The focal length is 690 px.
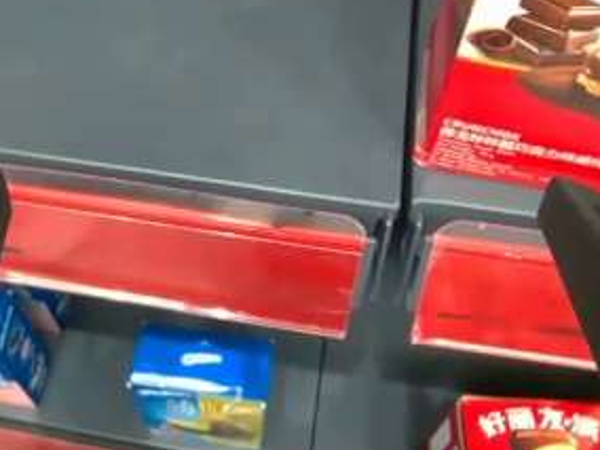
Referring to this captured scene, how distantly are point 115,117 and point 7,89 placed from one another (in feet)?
0.137

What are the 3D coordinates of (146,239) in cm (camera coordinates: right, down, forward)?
(-5.1, 0.5, 22.0)

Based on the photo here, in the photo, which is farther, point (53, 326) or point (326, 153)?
point (53, 326)

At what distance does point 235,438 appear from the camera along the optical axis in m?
0.552

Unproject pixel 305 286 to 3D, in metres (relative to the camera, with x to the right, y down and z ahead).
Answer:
(0.001, 0.020, 0.223)

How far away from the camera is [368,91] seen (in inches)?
9.40

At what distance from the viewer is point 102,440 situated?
567 millimetres

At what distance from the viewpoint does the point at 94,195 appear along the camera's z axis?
0.715 feet

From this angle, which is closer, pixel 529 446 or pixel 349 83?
pixel 349 83

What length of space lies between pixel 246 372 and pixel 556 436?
0.212 m

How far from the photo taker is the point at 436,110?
0.200 metres

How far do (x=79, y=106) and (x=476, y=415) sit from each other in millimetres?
366

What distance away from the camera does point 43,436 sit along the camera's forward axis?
568mm

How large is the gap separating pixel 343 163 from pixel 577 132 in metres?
0.068

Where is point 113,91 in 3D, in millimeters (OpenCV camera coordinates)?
(-66, -46, 233)

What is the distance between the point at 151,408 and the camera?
51.6cm

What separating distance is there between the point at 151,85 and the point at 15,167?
0.054 metres

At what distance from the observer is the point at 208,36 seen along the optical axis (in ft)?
0.813

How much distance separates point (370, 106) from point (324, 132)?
2.0cm

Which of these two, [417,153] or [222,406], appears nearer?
[417,153]

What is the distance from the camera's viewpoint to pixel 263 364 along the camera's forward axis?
477 millimetres
